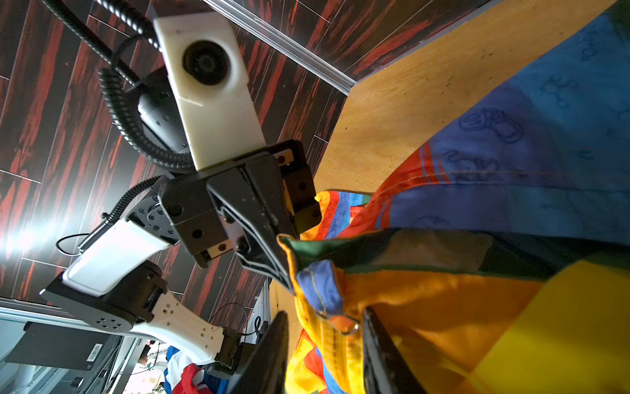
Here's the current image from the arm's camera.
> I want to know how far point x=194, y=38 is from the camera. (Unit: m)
roughly 0.099 m
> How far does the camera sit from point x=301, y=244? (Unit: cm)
roughly 9.5 cm
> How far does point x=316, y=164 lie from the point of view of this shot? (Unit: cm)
roughly 82.6 cm
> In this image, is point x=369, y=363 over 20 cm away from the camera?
no
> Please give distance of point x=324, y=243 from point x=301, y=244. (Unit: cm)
roughly 1.0 cm
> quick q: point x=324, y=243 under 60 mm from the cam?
no
